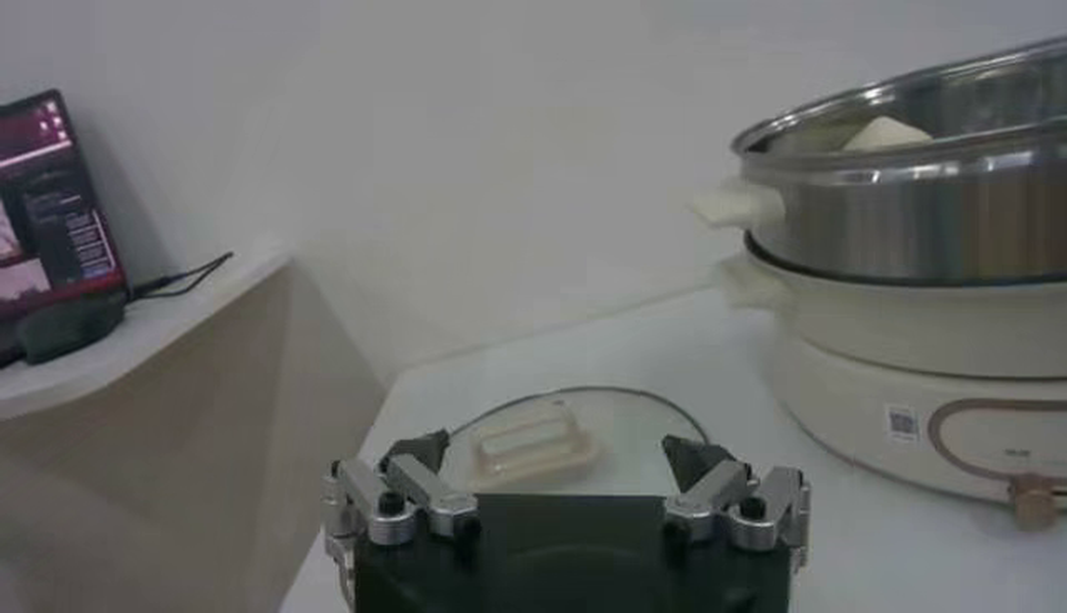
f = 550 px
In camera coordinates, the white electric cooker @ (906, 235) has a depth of 10.8 inches.
